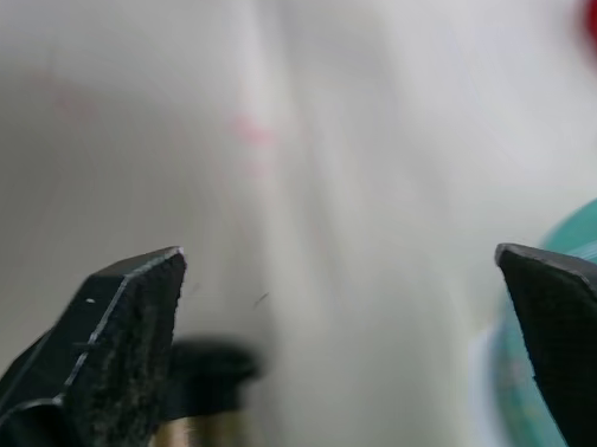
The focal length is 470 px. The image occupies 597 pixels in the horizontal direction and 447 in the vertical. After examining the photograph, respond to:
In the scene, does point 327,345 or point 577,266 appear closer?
point 577,266

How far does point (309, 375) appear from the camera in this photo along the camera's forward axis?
16.9 centimetres

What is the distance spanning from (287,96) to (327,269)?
0.096 m

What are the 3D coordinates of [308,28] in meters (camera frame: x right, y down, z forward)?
(0.006, -0.116, 0.276)

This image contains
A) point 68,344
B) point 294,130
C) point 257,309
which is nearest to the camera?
point 68,344

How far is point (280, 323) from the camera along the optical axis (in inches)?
6.86

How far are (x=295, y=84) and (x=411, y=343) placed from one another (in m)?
0.143

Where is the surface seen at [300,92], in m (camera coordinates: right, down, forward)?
(0.001, -0.069, 0.243)

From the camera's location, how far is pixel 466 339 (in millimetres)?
207

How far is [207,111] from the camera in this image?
8.32 inches

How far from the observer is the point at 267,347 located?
167 mm

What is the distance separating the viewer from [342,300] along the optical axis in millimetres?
191

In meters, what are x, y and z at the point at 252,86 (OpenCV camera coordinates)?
(-0.023, -0.068, 0.231)

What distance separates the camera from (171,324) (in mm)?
92

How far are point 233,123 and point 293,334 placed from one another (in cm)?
10.1

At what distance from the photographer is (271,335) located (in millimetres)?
170

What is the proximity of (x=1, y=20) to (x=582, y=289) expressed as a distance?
22.7 centimetres

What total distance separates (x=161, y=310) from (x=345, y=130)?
6.97 inches

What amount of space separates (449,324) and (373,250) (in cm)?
4.8

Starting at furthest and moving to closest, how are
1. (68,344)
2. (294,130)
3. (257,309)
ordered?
1. (294,130)
2. (257,309)
3. (68,344)

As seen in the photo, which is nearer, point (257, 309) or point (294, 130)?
point (257, 309)

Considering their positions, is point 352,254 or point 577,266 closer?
point 577,266

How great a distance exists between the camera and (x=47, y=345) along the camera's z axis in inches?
2.35
